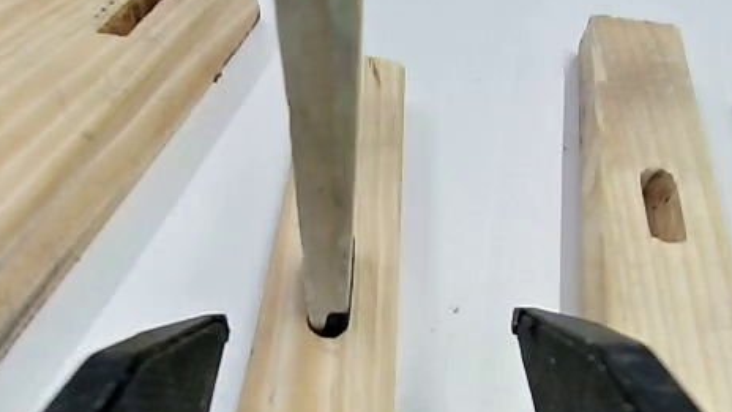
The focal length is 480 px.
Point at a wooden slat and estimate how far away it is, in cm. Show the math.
Location: (661, 283)
Endpoints: (582, 263), (725, 234)
Size in pixels = sqrt((725 - 582)^2 + (263 - 234)^2) = 146 px
Real size ≈ 4.5 cm
Depth = focal length * real size / size in pixels = 480 * 4.5 / 146 = 14.8 cm
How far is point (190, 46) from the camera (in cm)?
19.8
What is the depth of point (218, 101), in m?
0.21
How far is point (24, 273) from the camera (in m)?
0.14
